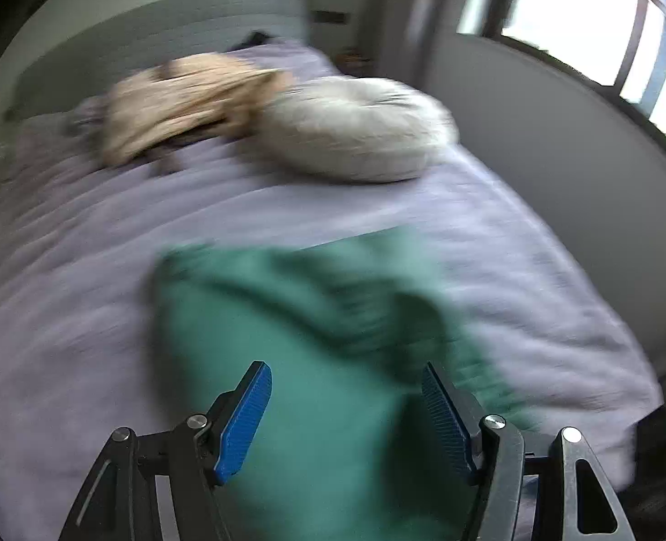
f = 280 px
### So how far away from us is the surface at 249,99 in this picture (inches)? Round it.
20 in

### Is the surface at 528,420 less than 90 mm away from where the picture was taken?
nope

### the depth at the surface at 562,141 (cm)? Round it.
69 cm

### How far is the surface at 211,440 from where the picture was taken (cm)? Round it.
7 cm

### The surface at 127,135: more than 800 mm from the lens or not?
nope

